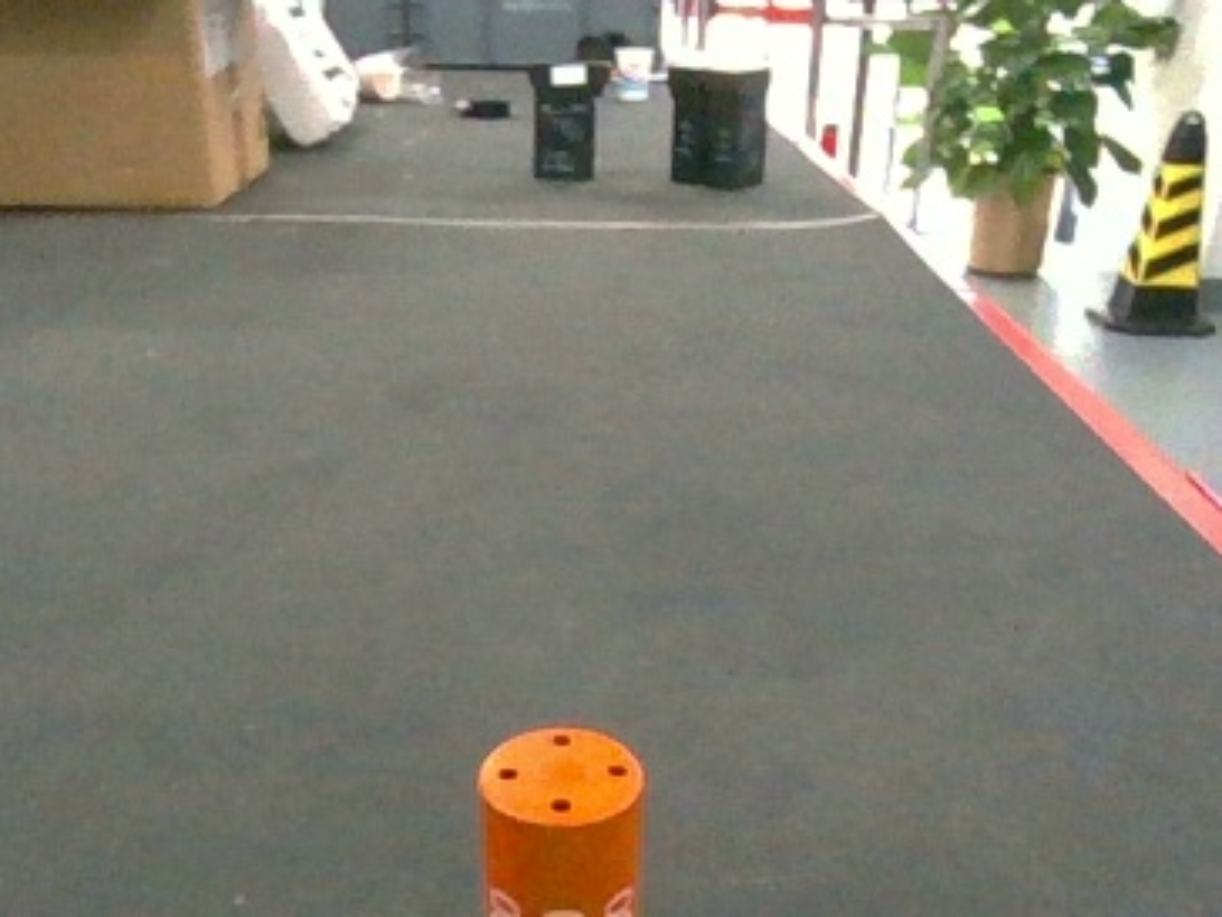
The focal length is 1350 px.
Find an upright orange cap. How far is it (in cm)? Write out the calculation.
Position in the image: (562, 885)
Opposite edges: (485, 886), (639, 886)
Span in pixels = 639 - 485 = 154 px
Actual span ≈ 4.1 cm
Distance = focal length * actual span / span in pixels = 1350 * 4.1 / 154 = 35.9 cm
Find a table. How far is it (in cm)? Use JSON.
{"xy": [461, 488], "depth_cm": 75.5}
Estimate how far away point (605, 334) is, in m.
1.026
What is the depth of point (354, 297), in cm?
112.2
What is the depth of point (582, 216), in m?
1.419
